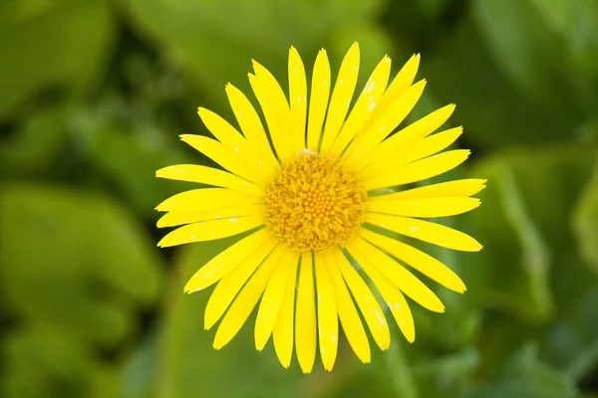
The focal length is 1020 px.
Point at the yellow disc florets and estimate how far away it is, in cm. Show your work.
Position in the image: (314, 203)
Endpoints: (284, 242), (342, 165)
Size in pixels = √((342 − 284)² + (242 − 165)²) = 96 px
Actual size ≈ 1.5 cm
Depth = focal length × actual size ÷ size in pixels = 1020 × 1.5 ÷ 96 = 15.9 cm
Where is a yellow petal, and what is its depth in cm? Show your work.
Position in the image: (306, 315)
Endpoints: (305, 372), (306, 253)
Size in pixels = √((306 − 305)² + (372 − 253)²) = 119 px
Actual size ≈ 1.7 cm
Depth = focal length × actual size ÷ size in pixels = 1020 × 1.7 ÷ 119 = 14.6 cm
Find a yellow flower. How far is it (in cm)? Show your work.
Position in the image: (321, 207)
Endpoints: (219, 347), (417, 55)
Size in pixels = √((417 − 219)² + (347 − 55)²) = 353 px
Actual size ≈ 5.1 cm
Depth = focal length × actual size ÷ size in pixels = 1020 × 5.1 ÷ 353 = 14.7 cm
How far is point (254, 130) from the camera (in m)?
0.146
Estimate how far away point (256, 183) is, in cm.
15.3
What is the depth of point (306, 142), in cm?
15.5
